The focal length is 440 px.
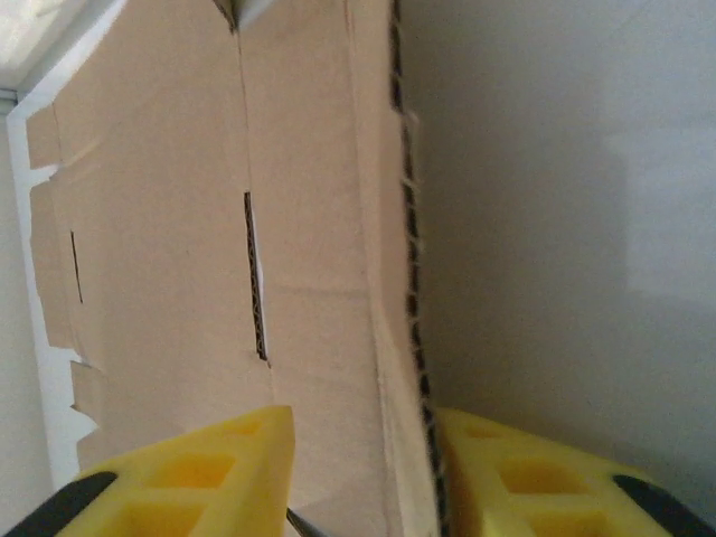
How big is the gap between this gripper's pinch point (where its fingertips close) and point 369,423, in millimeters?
19

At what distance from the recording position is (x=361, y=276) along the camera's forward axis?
108 mm

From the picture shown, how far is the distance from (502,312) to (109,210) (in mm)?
261

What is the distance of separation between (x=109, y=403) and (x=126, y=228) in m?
0.159

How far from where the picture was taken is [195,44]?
6.47 inches

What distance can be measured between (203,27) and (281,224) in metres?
0.086

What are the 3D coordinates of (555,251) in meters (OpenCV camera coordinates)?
(0.035, -0.003, 0.076)

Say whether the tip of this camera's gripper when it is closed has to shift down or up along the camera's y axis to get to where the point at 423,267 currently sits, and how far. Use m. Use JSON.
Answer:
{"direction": "up", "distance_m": 0.034}

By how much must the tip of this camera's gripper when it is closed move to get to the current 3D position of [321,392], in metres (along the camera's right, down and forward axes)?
(-0.011, 0.002, 0.032)

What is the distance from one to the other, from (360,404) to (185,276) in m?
0.116

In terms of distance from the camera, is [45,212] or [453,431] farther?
[45,212]

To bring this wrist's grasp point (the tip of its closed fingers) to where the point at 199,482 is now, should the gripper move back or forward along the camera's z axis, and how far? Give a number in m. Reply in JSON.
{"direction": "back", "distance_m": 0.021}

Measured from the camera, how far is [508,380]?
86mm

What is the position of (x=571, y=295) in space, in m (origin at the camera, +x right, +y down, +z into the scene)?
(0.037, 0.005, 0.075)

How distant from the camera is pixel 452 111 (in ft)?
0.288

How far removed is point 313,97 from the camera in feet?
0.375

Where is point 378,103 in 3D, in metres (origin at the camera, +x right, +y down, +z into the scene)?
(0.005, -0.037, 0.097)

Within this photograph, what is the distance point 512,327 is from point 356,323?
0.135ft

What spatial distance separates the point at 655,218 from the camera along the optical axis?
0.065 metres

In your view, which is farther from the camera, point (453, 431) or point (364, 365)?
point (364, 365)

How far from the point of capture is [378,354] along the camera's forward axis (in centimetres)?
10.6

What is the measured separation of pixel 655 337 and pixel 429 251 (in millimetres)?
44

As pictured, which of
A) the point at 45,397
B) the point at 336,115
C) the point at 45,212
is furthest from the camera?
the point at 45,397

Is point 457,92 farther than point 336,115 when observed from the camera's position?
No

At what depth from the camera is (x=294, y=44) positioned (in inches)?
4.66

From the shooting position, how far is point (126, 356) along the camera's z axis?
279 millimetres

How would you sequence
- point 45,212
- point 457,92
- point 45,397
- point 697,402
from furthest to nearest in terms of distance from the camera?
point 45,397 > point 45,212 > point 457,92 > point 697,402
